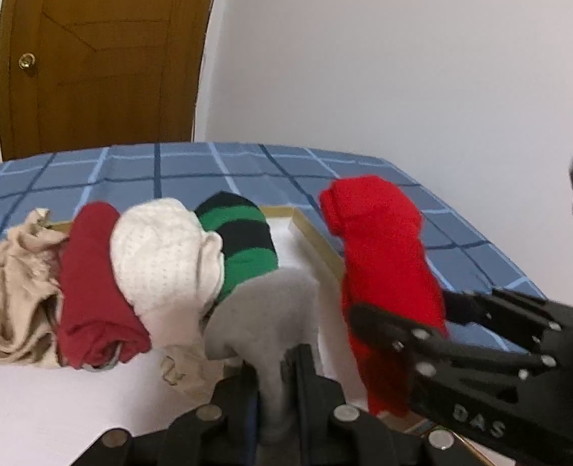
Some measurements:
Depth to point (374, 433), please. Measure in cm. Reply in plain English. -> Approximately 6 cm.
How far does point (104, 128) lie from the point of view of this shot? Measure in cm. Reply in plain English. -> 109 cm from the camera.
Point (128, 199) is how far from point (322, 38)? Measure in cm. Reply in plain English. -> Somewhere around 80 cm.
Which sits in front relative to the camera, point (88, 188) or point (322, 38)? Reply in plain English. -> Point (88, 188) is nearer.
